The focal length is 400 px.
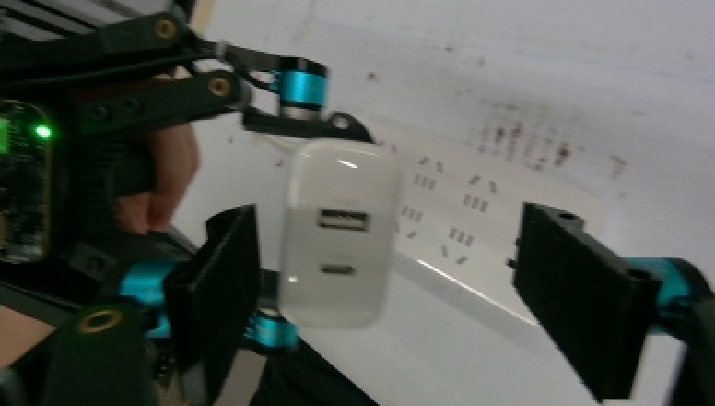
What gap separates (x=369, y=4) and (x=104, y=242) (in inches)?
13.46

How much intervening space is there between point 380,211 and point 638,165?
21.1 cm

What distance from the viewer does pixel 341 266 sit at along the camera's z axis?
4.67 inches

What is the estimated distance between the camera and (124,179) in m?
0.15

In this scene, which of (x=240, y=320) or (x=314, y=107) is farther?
(x=314, y=107)

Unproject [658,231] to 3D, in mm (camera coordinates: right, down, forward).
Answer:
(177, 17, 239)

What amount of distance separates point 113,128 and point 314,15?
34.8 centimetres

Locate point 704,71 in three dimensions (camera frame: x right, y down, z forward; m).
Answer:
(0.199, -0.075, 0.234)

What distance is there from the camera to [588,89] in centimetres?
26.7

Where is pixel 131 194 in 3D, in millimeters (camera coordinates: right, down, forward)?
(-88, -3, 153)

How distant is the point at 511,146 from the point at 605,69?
7.4 centimetres

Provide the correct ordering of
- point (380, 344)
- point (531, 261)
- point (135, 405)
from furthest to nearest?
point (380, 344), point (531, 261), point (135, 405)

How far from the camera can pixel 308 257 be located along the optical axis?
0.382 ft

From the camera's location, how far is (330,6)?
407mm

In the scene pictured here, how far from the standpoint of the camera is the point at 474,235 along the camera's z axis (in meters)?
0.27

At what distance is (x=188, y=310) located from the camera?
67mm

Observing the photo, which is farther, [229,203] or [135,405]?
[229,203]

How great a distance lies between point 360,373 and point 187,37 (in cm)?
30.7

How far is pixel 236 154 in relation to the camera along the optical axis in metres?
0.47

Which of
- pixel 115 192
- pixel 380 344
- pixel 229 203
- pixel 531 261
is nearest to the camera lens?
pixel 531 261

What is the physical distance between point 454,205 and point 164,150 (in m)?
0.19

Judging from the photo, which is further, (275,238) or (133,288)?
(275,238)

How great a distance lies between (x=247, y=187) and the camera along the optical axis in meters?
0.46
